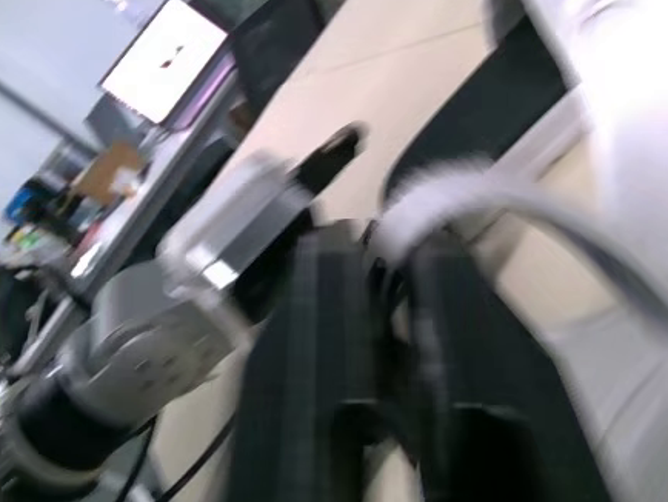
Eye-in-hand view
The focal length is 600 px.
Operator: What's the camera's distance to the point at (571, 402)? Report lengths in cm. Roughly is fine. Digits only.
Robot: 7
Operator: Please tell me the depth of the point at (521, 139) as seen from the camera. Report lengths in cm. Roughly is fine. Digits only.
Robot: 27
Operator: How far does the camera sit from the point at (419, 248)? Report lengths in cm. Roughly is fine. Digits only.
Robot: 8
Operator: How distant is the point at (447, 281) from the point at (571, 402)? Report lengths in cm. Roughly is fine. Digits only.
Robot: 2
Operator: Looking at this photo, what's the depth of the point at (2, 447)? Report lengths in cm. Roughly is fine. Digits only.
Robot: 30
